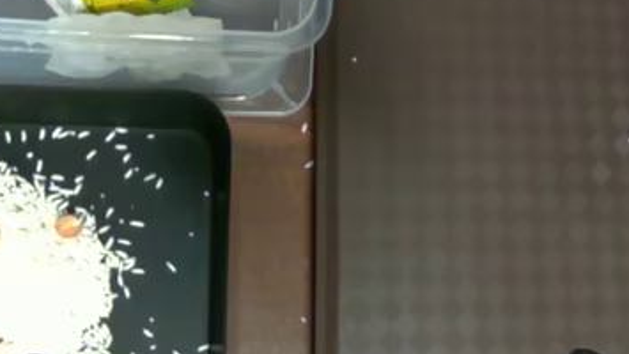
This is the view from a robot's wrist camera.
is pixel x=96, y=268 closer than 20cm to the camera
No.
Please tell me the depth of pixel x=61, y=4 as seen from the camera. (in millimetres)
Around 271mm.
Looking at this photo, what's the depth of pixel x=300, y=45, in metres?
Around 0.239m.
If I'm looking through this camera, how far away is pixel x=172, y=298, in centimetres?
Around 30.3cm.
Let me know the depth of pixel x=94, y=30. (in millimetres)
Around 241mm.
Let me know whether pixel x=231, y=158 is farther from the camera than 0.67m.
No.
